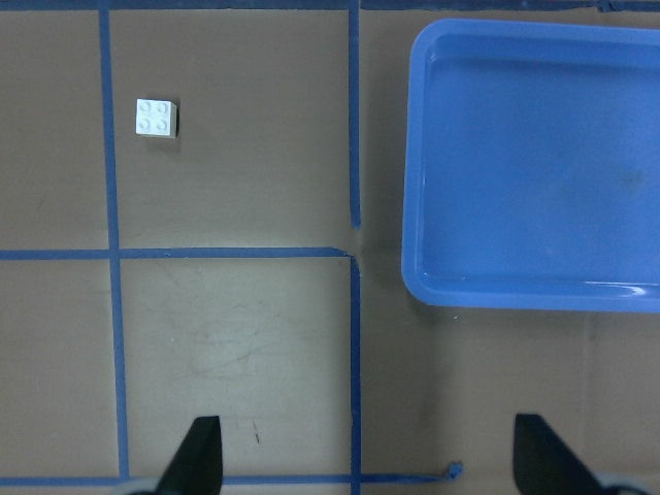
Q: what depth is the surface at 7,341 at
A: Approx. 18.7 inches.
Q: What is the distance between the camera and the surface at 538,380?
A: Approx. 19.3 inches.
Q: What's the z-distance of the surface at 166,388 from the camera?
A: Approx. 19.0 inches.
